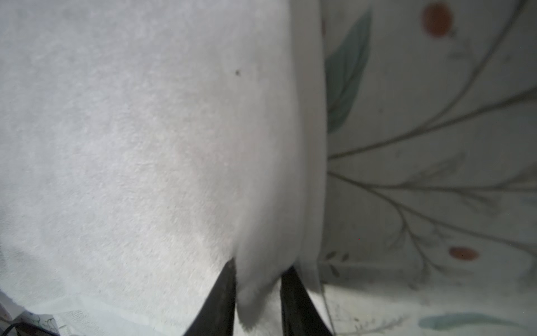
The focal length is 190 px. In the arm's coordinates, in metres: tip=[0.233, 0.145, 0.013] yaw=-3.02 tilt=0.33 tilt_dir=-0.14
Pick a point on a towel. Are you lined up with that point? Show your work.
Towel: at (163, 114)
Spot straight below the gripper: (257, 270)
Error right in the picture ~ -0.036 m
Error up in the picture ~ 0.071 m
Picture right, in the arm's axes = (cos(yaw), sin(yaw)) = (cos(-3.02), sin(-3.02)) = (-0.993, -0.121)
Picture up, in the arm's axes = (-sin(yaw), cos(yaw)) = (0.121, -0.993)
Move = error right * picture right + error up * picture up = -0.036 * (-0.993, -0.121) + 0.071 * (0.121, -0.993) = (0.044, -0.066) m
New position = tip + move = (0.233, 0.145) + (0.044, -0.066) = (0.277, 0.079) m
Distance to move = sqrt(0.044**2 + (-0.066)**2) = 0.079 m
Lined up (within 0.02 m)? 0.079 >= 0.02, so no
